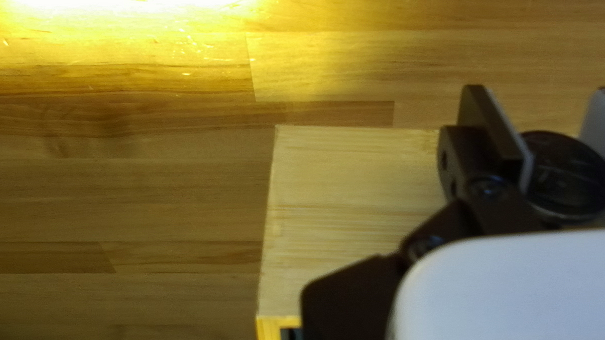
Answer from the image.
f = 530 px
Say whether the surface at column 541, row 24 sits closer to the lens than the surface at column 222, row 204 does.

yes

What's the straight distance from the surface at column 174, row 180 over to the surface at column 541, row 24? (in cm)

23.5

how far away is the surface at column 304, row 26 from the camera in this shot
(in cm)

25.3

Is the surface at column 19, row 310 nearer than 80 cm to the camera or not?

yes

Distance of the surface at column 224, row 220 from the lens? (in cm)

37.4

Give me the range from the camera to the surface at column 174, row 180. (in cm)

34.5

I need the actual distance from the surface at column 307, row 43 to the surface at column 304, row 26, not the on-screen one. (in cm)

1.0

